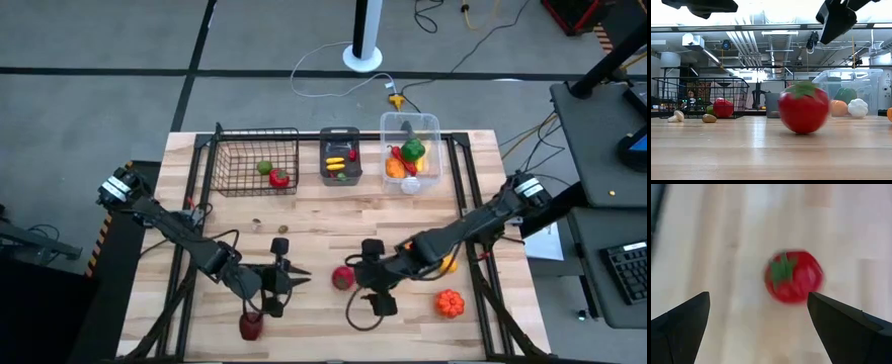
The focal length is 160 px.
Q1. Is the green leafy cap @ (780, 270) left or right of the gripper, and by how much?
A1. 2.8 cm to the right

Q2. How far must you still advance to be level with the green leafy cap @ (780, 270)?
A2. 9.1 cm

